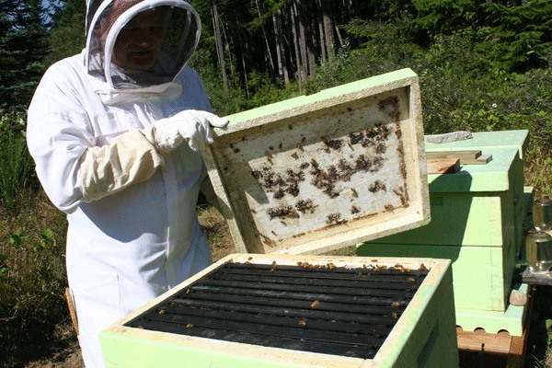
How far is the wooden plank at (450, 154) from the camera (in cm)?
236.9
